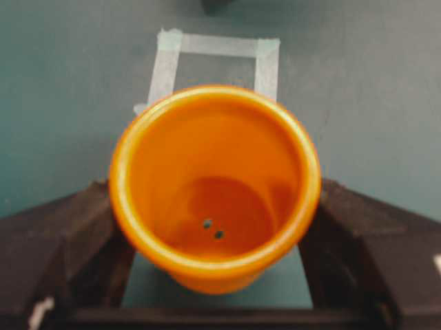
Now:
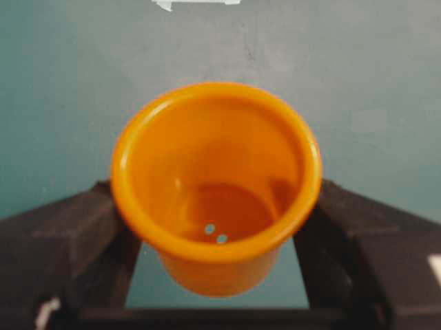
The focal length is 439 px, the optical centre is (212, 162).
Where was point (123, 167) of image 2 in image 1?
moved
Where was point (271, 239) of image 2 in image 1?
moved
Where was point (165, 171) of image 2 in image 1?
moved
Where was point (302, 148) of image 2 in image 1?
moved
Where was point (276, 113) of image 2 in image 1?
moved
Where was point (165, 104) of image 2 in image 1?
moved
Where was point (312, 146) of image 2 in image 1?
moved
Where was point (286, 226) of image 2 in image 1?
moved
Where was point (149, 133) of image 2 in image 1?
moved
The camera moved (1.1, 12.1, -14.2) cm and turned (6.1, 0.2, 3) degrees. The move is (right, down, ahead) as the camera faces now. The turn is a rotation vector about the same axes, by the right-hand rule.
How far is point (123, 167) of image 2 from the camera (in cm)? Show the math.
In image 1: it moved, so can't triangulate
Depth by eye ≈ 11.7 cm
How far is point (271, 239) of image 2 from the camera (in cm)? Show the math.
In image 1: it moved, so can't triangulate
Depth by eye ≈ 10.5 cm
